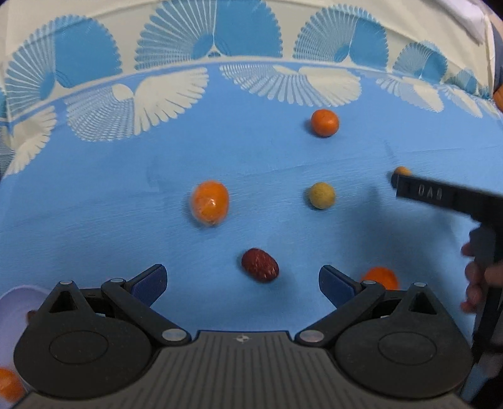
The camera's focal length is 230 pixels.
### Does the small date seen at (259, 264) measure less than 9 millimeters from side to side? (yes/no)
no

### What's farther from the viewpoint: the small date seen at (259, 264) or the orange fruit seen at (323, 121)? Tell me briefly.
The orange fruit, it's more distant.

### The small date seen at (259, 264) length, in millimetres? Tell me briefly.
Looks like 33 millimeters.

